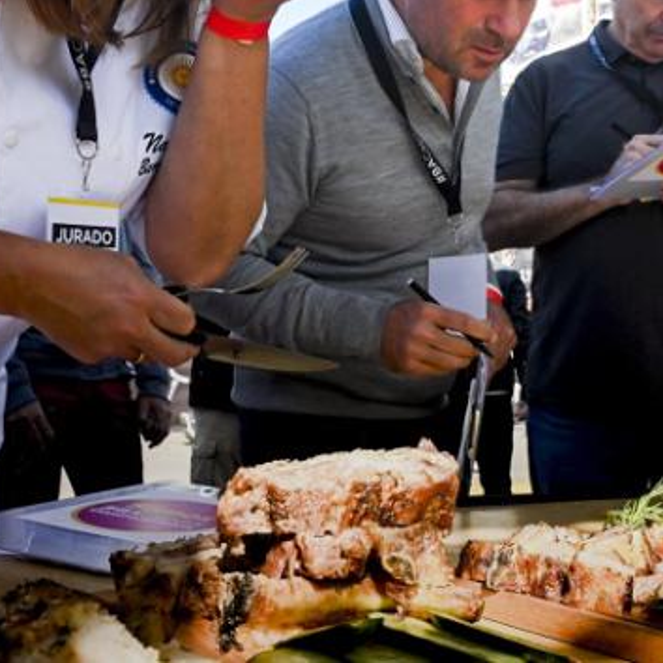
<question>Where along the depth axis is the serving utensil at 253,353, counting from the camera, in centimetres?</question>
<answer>140.9 centimetres</answer>
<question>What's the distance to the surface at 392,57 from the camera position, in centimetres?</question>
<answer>215.1 centimetres</answer>
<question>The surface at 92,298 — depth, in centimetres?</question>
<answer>133.8 centimetres</answer>
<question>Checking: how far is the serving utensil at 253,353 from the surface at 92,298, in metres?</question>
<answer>0.142 metres</answer>
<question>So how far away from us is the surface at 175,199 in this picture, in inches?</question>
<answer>62.9 inches</answer>
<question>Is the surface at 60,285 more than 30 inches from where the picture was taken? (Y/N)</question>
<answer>Y</answer>
